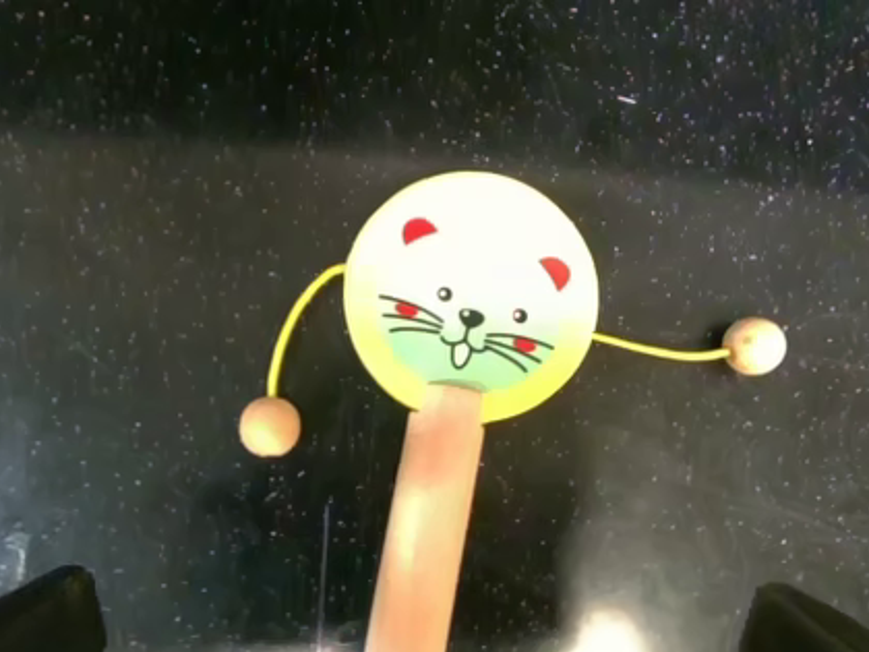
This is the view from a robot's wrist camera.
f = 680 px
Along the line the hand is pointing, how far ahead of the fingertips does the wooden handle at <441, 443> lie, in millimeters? roughly 32 mm
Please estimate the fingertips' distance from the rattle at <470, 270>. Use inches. roughly 2.4 in
